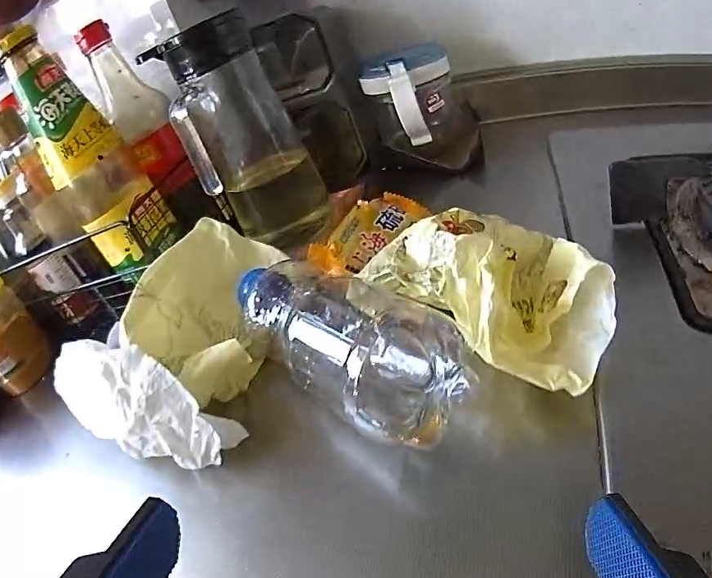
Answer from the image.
Distance of the spot at pixel (x=116, y=277) from the lens?
Answer: It's 15.1 inches away.
From the camera, how far is the spot at pixel (x=157, y=537)?
Answer: Roughly 3.6 inches from the viewpoint.
How far from the camera would you say the spot at pixel (x=382, y=156) is?
Answer: Roughly 18.1 inches from the viewpoint.
closest to cam between the spot at pixel (x=184, y=185) and the spot at pixel (x=457, y=539)?
Answer: The spot at pixel (x=457, y=539) is the nearer one.
Give me the depth of the spot at pixel (x=663, y=86).
Answer: The camera is 16.8 inches from the spot at pixel (x=663, y=86).
I want to know how far the spot at pixel (x=711, y=353) is from the camera.
Answer: The depth is 7.5 inches.
